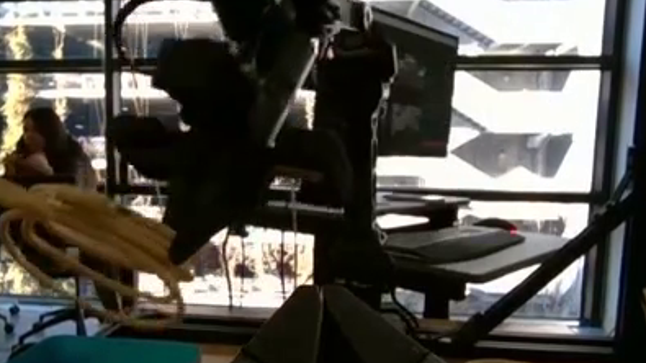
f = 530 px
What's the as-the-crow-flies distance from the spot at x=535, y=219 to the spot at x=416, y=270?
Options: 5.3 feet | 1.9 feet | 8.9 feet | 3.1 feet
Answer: 8.9 feet
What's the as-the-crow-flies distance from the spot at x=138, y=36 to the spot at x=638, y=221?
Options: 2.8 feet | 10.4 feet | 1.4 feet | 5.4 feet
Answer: 10.4 feet
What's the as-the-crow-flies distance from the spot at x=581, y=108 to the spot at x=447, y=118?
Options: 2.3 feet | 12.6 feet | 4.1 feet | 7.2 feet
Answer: 7.2 feet
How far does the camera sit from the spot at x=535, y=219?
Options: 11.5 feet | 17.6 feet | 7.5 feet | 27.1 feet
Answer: 11.5 feet
